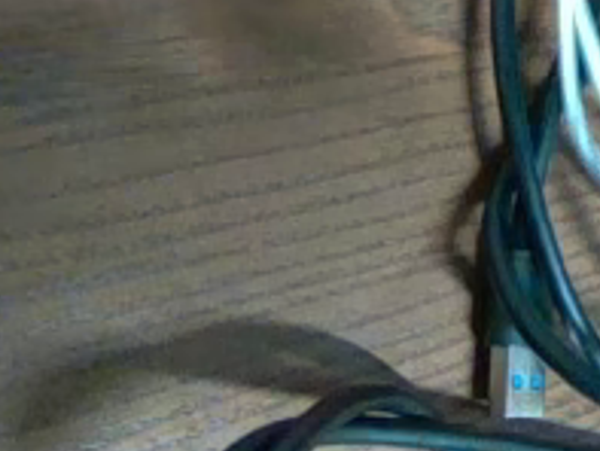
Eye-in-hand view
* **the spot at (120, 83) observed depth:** 15.3 cm.
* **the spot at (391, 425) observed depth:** 16.1 cm.
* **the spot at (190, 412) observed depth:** 15.4 cm.
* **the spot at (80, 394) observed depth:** 14.7 cm.
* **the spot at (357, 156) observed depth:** 17.1 cm.
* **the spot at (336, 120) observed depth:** 16.9 cm.
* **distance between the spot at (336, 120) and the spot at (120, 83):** 3.5 cm.
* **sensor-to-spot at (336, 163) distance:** 16.9 cm.
